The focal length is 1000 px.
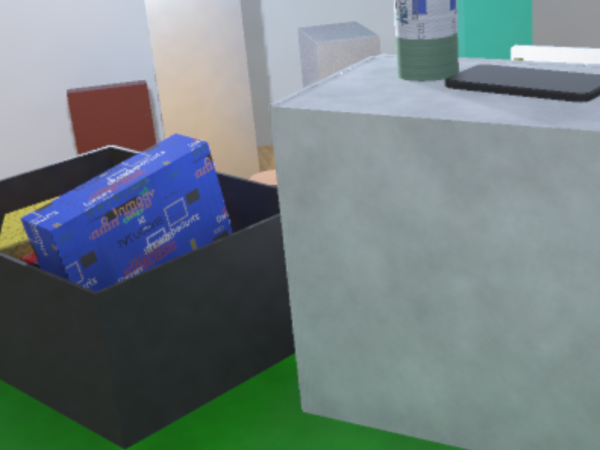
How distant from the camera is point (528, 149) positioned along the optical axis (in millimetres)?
796

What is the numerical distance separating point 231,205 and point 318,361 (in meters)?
0.315

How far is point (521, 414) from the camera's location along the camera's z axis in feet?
2.920

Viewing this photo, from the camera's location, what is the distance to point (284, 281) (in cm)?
111.2

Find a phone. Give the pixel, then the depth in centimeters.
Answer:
(532, 82), 88.3 centimeters

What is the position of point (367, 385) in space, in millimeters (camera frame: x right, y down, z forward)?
(66, 157, 973)

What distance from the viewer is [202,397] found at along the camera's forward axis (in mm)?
1059

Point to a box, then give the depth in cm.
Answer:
[132, 215], 107.8 cm

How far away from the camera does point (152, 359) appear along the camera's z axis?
1.001 m

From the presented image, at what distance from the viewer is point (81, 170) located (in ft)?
4.495

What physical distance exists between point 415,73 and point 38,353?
1.596 feet

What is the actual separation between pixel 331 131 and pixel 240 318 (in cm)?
27.7

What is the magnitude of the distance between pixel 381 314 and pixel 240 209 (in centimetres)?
35.1

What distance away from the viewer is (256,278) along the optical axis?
42.56 inches

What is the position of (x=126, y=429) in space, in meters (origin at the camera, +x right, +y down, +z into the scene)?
(-0.170, 0.201, 0.995)

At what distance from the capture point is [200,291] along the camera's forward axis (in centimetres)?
102.8
